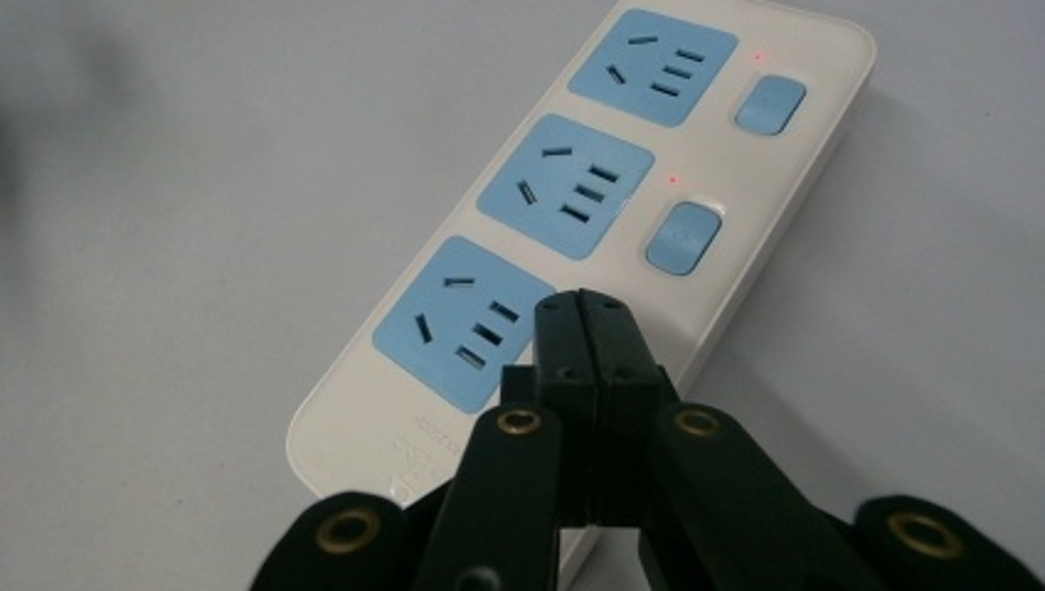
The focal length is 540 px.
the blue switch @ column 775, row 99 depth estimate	5.0 inches
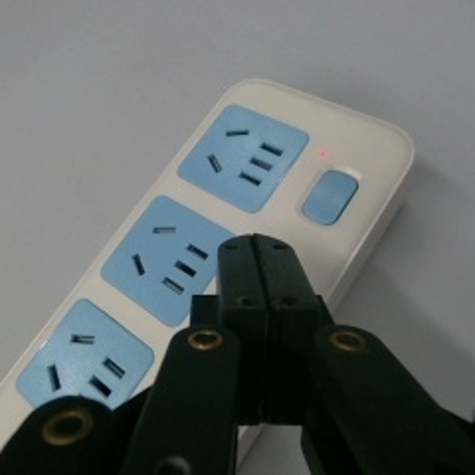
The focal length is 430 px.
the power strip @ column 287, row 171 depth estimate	5.4 inches
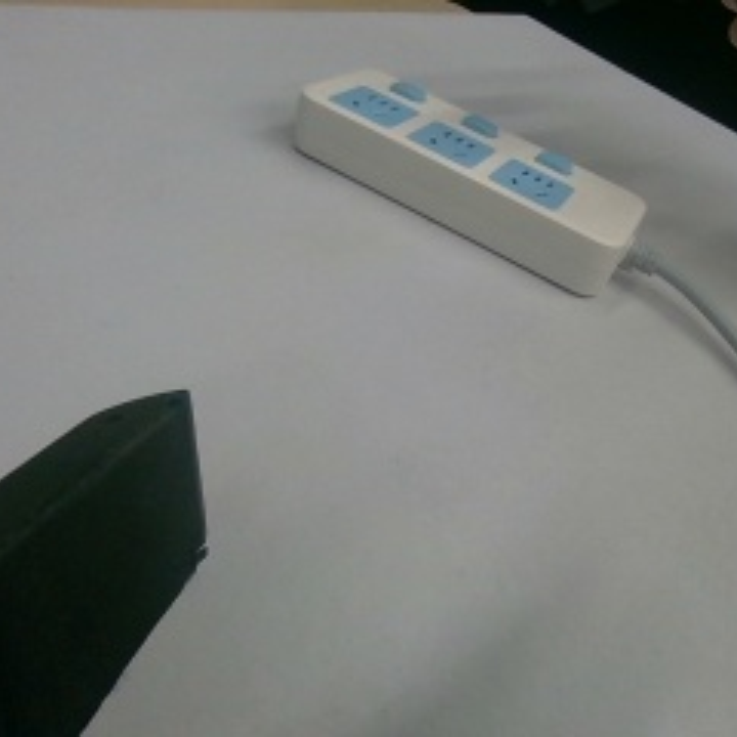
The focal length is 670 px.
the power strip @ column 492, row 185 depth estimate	11.4 inches
